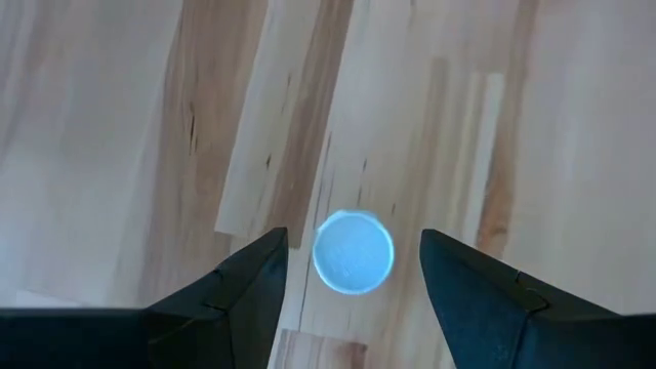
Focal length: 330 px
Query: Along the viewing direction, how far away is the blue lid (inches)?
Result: Close to 4.3 in.
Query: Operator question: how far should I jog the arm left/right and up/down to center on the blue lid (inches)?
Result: Roughly 0.1 in to the left and 0.1 in down.
